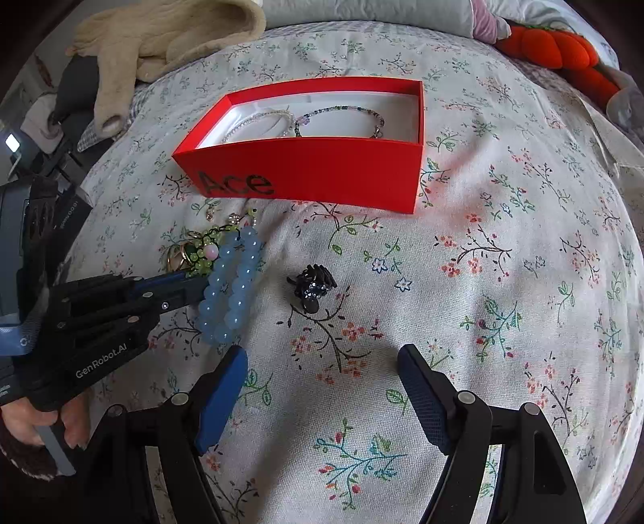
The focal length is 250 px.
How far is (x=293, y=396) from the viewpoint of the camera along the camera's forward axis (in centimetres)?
11.6

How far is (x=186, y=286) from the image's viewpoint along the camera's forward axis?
14.4 cm

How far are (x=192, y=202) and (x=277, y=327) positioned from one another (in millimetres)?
147

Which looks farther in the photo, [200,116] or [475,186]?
[200,116]

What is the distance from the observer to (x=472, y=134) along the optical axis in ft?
0.568

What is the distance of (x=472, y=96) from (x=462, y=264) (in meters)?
0.289

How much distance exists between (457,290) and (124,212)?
0.331 metres

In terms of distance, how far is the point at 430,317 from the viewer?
12.9 cm

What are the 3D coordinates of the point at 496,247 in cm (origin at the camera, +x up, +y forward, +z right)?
(2.4, 13.4, 11.5)

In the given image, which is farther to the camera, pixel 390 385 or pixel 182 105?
pixel 182 105

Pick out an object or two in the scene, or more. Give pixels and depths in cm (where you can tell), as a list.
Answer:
- green bead bracelet (199, 252)
- small black hair clip (312, 283): 12.5 cm
- orange pumpkin plush (555, 44)
- light blue bead bracelet (234, 291)
- beige blanket (161, 35)

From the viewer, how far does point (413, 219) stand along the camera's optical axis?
0.481ft

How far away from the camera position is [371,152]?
0.113 metres

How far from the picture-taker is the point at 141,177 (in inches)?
9.28

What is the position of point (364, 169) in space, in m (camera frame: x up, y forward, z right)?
(0.063, 0.126, 0.023)

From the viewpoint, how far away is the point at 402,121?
0.429 feet

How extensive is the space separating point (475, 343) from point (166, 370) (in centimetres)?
19.9

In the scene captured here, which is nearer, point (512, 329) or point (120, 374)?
point (512, 329)
